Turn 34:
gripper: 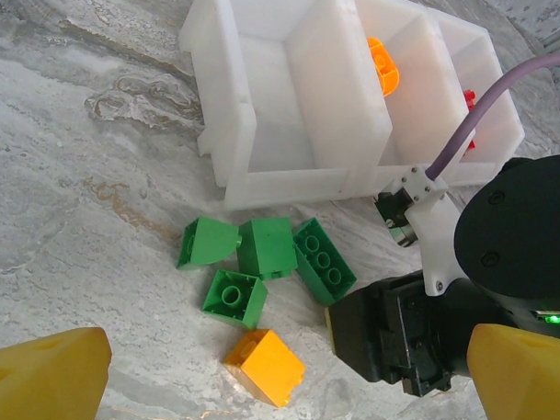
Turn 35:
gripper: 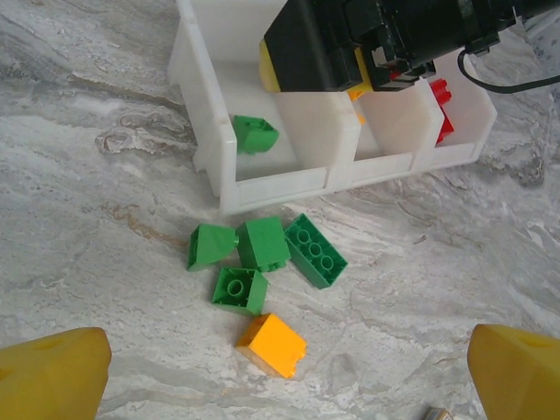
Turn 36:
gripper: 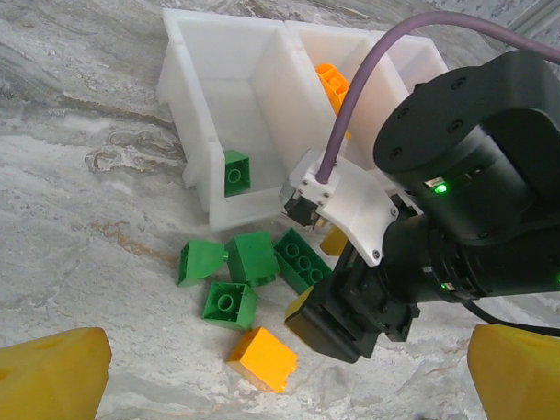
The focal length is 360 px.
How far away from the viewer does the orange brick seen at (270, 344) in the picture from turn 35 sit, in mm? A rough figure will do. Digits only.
268
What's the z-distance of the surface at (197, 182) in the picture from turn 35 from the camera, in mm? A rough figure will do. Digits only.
321
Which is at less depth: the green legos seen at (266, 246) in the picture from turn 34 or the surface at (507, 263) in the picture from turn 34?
surface at (507, 263) in the picture from turn 34
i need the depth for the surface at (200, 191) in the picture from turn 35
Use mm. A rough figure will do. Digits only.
319
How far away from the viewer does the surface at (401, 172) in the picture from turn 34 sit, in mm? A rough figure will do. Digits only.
332
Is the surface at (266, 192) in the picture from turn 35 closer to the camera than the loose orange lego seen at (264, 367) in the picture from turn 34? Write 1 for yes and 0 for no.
0
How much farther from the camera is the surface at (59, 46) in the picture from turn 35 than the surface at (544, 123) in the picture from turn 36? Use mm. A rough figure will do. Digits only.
186
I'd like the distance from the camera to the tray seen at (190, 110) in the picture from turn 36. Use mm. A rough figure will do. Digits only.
282
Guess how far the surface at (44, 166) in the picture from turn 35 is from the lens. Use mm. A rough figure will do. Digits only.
271
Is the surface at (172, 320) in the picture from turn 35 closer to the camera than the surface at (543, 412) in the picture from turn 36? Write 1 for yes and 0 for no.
0
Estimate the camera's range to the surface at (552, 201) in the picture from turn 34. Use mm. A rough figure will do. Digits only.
118
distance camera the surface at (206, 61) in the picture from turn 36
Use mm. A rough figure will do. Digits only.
354
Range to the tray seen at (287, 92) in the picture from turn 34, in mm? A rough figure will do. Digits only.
342
